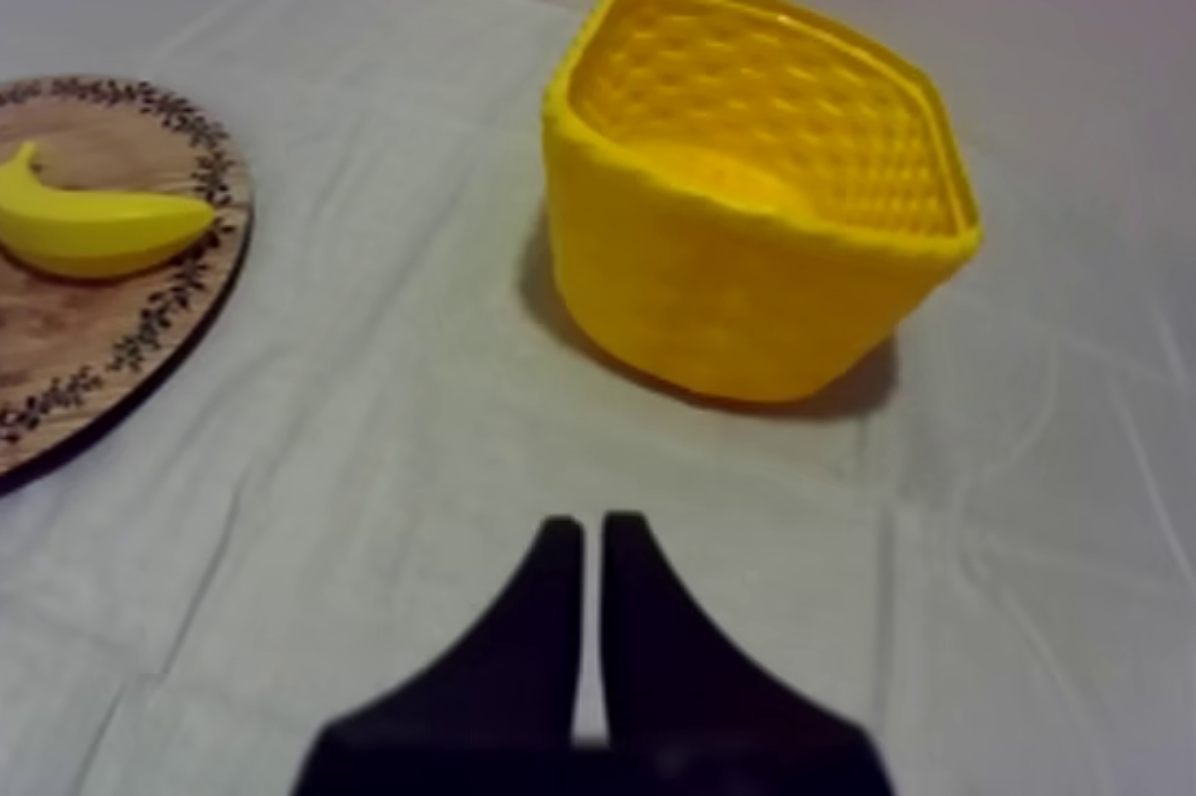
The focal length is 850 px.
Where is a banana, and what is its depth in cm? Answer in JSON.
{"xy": [88, 235], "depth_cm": 30.0}
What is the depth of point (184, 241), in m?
0.323
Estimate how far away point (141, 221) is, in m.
0.307
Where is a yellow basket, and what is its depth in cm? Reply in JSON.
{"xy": [766, 215], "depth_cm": 27.6}
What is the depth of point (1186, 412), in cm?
45.5
